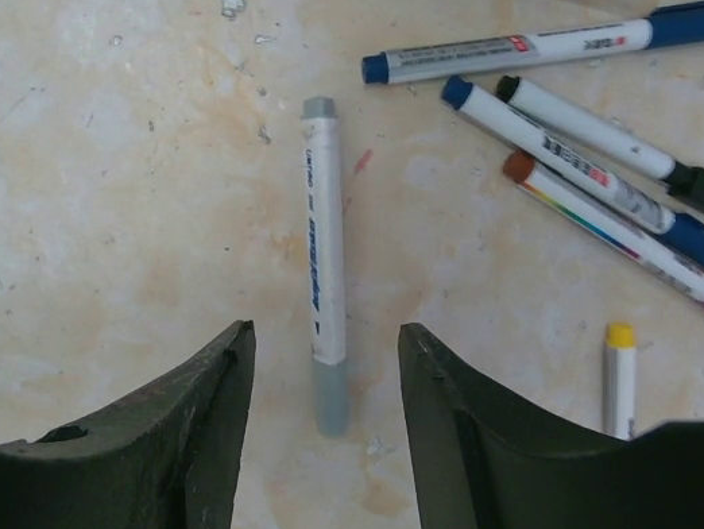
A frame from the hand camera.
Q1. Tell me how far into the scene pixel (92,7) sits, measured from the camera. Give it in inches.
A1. 6.5 in

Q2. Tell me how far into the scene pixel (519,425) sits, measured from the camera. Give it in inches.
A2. 3.1 in

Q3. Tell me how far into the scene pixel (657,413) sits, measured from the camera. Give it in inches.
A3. 9.0 in

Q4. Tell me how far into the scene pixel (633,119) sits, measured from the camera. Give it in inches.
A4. 7.8 in

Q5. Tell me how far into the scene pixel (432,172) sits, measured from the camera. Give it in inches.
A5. 7.5 in

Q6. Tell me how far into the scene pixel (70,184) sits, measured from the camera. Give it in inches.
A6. 6.9 in

